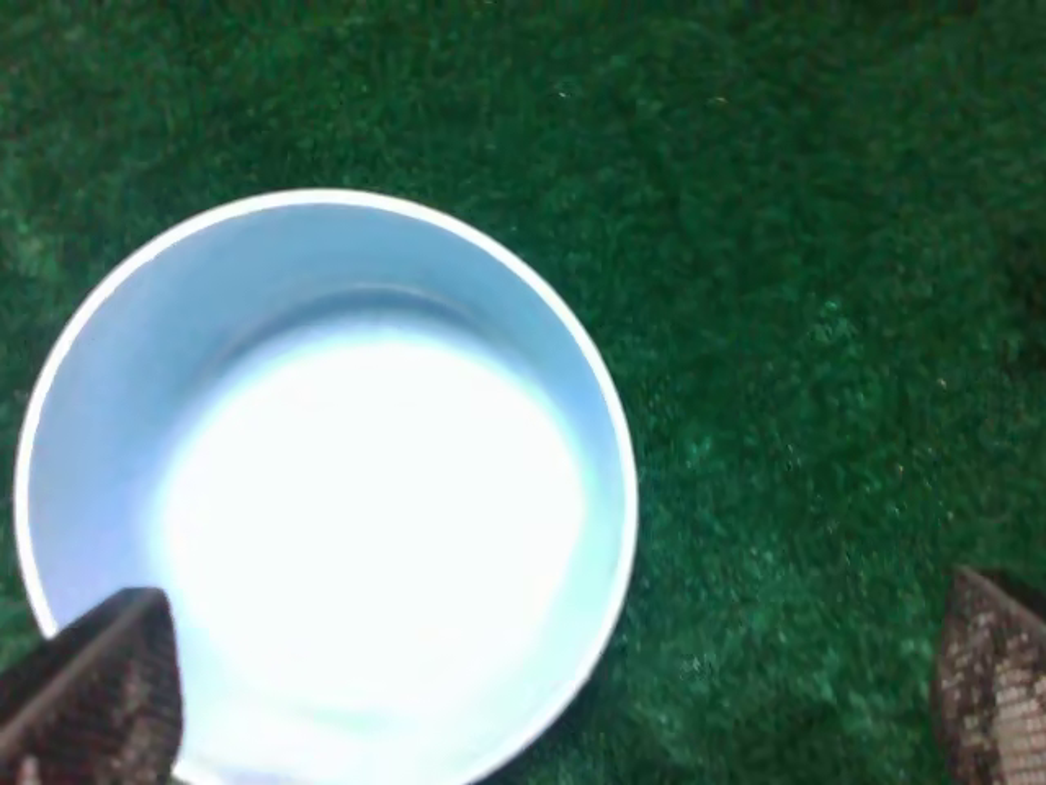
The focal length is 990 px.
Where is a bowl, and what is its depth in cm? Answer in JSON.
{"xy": [324, 421], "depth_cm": 23.8}
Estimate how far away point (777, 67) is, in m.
0.240
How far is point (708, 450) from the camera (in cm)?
24.2
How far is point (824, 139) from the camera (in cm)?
24.1
